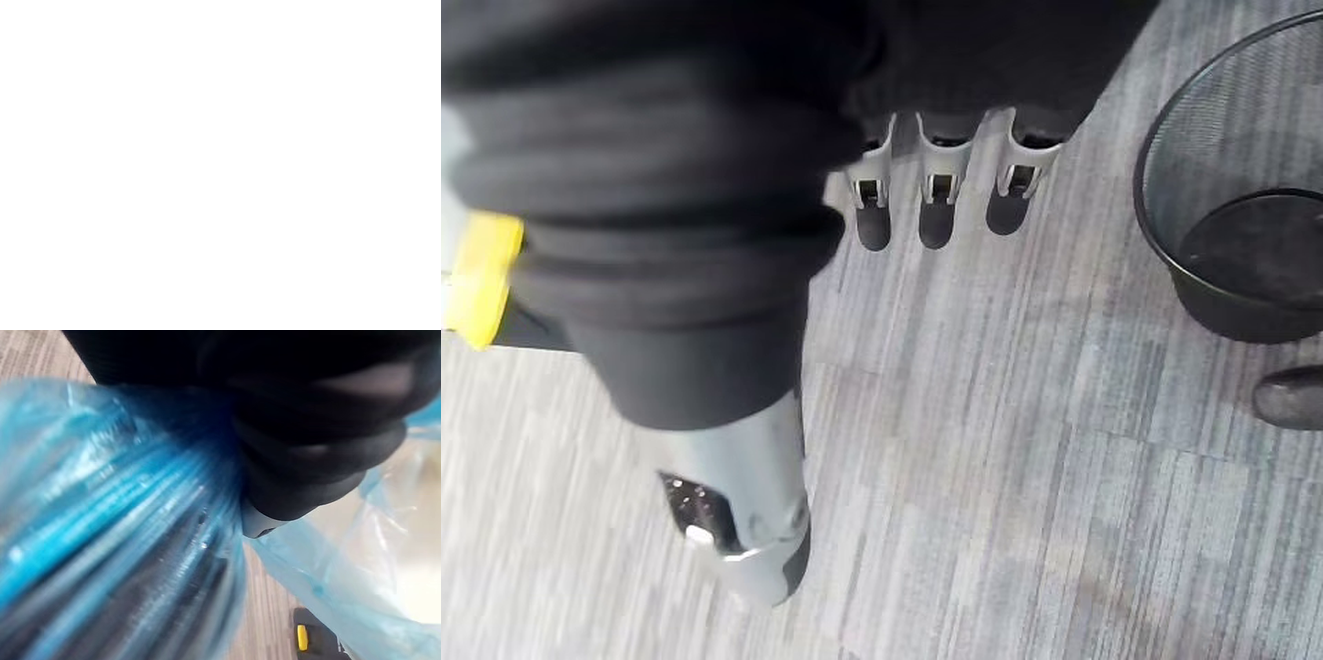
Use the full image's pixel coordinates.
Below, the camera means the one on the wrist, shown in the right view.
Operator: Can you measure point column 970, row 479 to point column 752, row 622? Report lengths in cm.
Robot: Around 54 centimeters
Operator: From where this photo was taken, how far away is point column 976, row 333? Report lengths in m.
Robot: Around 0.65 meters
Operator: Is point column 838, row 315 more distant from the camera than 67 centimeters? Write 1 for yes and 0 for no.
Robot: 1
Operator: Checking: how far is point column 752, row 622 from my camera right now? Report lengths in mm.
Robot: Around 800 millimeters
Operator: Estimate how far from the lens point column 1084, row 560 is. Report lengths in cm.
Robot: Around 52 centimeters
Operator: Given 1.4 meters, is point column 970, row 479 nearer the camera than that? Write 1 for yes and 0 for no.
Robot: 1
